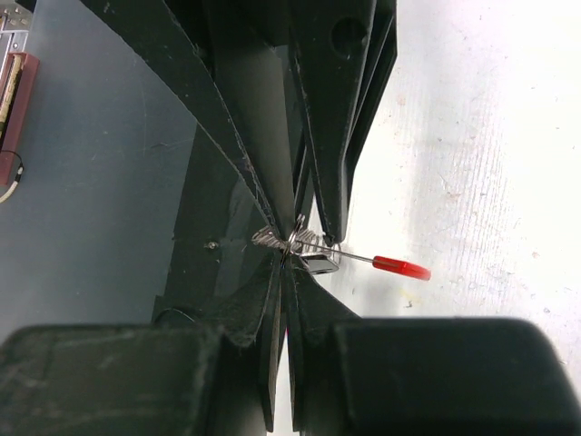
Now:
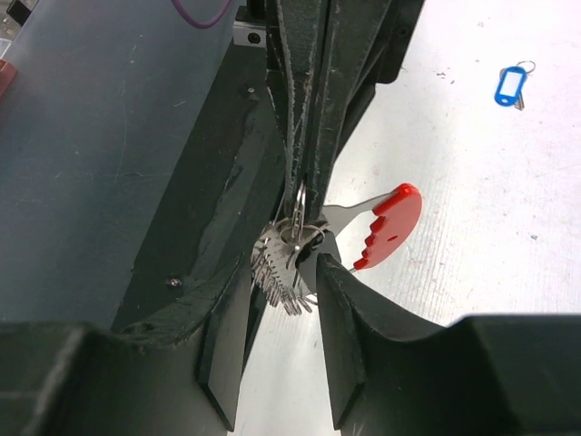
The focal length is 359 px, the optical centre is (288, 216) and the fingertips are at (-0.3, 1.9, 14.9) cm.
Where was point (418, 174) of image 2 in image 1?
[450, 97]
